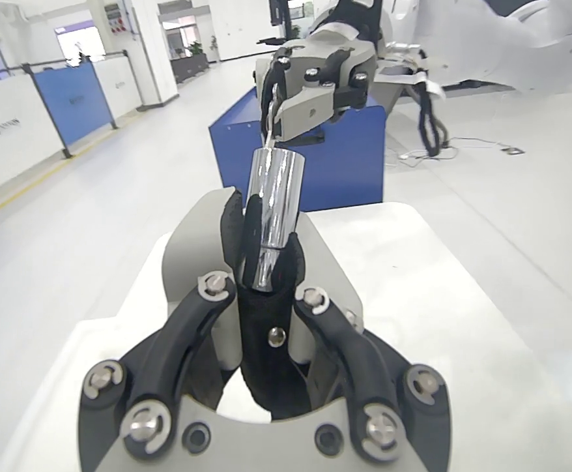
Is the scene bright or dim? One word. Bright
What is the distance between the camera and the chrome cylinder at <273, 214>? Roughly is fine. Spell it out. Eleven centimetres
From the camera's point of view, which is nearer: the surface at <10, 445> or the surface at <126, 285>? The surface at <10, 445>
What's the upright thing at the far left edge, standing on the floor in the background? Blue and white partition panels
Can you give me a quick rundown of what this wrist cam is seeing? The gripper at the bottom is holding a shiny metal cylinder over a white surface, with another robot gripper reaching in at its far end. Behind that there's a blue box-like block on a pale floor. The room is bright and open, with blue and white partition panels on the left.
Let me know the depth of the surface at <554, 107>. Roughly is fine. Spell it out. Three hundred six centimetres
